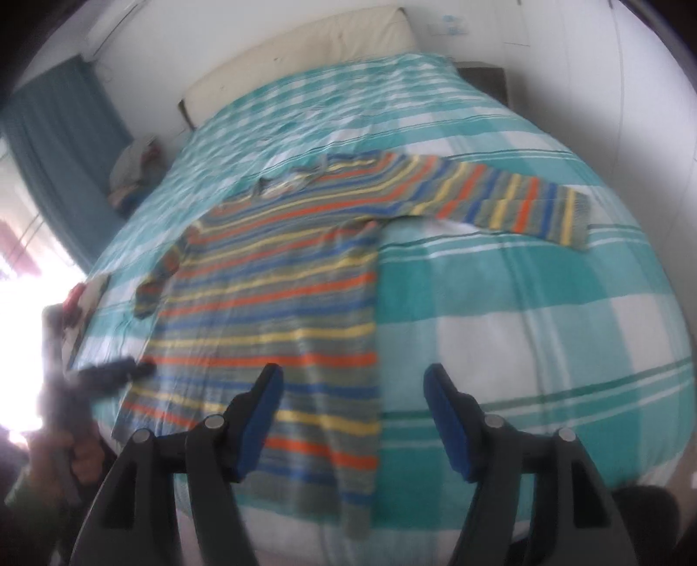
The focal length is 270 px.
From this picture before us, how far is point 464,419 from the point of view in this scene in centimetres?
7.6

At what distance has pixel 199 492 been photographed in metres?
0.04

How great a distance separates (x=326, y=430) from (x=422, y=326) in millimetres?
112

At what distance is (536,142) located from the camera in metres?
0.30

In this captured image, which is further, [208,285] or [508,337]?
[208,285]

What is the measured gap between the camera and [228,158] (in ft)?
2.81

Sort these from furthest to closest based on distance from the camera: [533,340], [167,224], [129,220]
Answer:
[129,220] > [167,224] > [533,340]

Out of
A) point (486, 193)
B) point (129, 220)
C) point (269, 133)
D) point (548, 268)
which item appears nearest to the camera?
point (548, 268)

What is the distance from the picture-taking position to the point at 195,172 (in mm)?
975

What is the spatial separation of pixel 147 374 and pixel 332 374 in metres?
0.28

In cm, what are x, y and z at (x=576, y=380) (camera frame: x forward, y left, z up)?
(14.2, -16.7, -6.0)

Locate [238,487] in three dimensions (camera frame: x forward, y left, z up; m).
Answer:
(0.180, 0.101, -0.166)

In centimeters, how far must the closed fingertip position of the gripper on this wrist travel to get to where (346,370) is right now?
8.3

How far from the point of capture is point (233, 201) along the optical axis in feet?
1.63

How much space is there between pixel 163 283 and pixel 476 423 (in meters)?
0.54

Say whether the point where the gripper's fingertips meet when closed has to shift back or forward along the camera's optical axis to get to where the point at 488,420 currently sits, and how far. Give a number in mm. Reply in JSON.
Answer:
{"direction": "back", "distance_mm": 57}

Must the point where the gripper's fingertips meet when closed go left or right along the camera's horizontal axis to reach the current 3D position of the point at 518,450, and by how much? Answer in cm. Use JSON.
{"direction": "right", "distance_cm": 4.6}

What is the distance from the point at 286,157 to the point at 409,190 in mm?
366

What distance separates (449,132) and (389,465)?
1.632 feet

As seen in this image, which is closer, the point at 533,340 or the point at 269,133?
the point at 533,340

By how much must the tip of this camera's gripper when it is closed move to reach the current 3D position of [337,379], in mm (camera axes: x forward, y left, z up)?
(77, 13, -26)

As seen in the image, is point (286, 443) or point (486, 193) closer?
point (286, 443)

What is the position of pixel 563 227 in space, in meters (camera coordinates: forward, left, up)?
(0.216, -0.228, 0.079)

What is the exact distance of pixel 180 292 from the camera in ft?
1.22

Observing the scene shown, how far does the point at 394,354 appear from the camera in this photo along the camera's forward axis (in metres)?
0.21

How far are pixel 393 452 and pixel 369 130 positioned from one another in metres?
0.57

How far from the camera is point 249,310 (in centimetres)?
28.8
